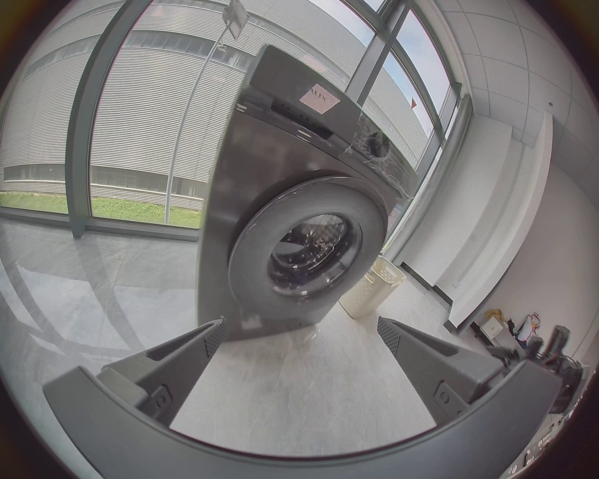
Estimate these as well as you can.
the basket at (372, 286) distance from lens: 84.4 centimetres.
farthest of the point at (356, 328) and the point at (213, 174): The point at (356, 328).
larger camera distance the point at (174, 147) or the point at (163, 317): The point at (174, 147).
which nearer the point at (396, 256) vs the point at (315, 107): The point at (315, 107).
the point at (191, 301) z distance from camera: 61.0 centimetres.
